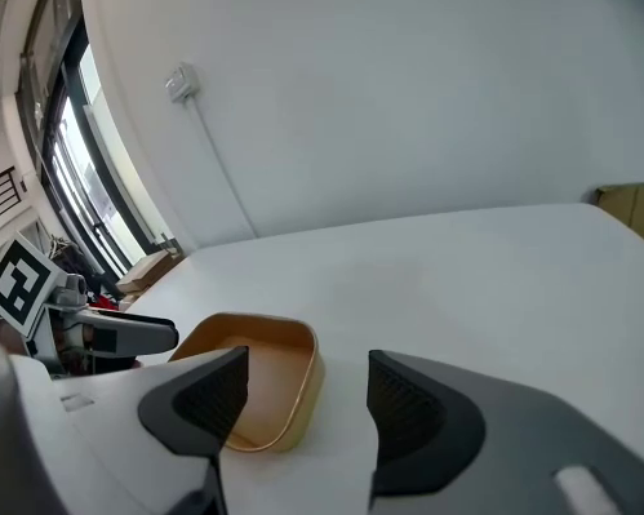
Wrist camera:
> distance from camera to pixel x=458, y=329? Round it. Spell it out.
seventeen centimetres
> Distance of pixel x=185, y=204 from the lens? Round it. Spell it out.
fifty-eight centimetres
> Checking: how far is pixel x=278, y=313 from pixel x=458, y=329? Round it. Spell it out.
twenty-three centimetres
> How much more distant than pixel x=278, y=313 is pixel x=203, y=225? Round it. Spell it out.
thirty-three centimetres
